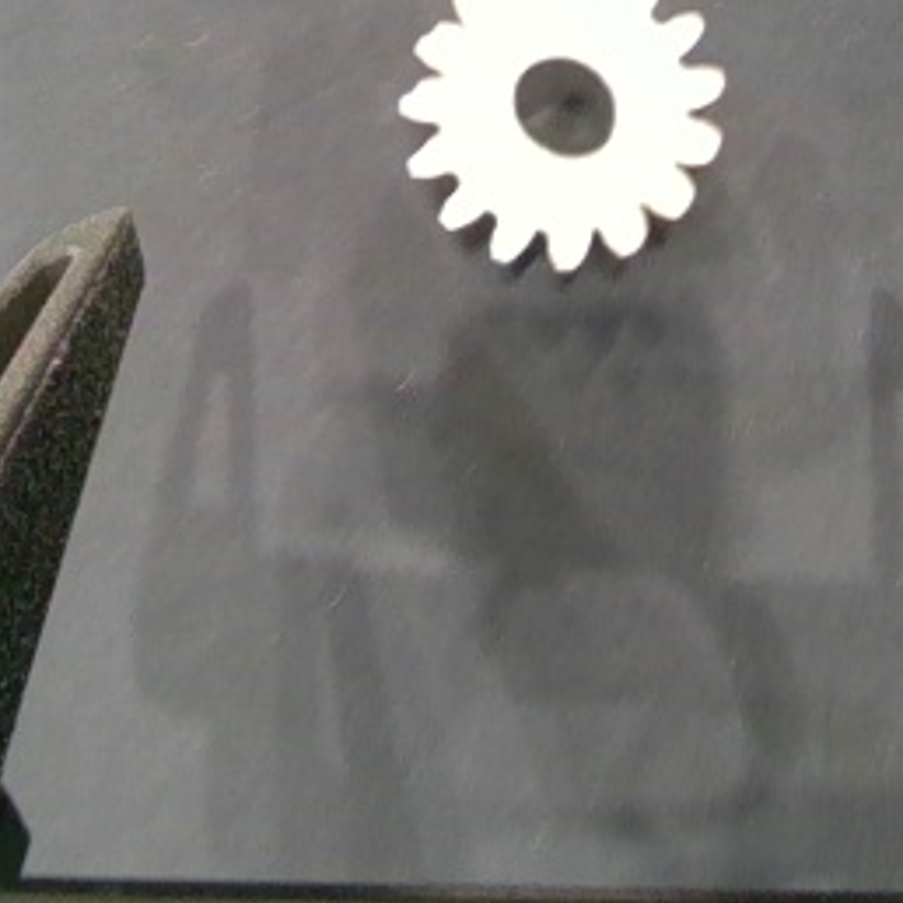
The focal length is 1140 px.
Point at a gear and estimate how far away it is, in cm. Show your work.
Pixel: (558, 29)
Endpoints: (455, 4), (671, 219)
Size in pixels = sqrt((671 - 455)^2 + (219 - 4)^2) = 305 px
Actual size ≈ 4.2 cm
Depth = focal length * actual size / size in pixels = 1140 * 4.2 / 305 = 15.7 cm
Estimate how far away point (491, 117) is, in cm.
15.5
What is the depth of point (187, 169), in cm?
17.9
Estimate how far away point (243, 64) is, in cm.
18.0
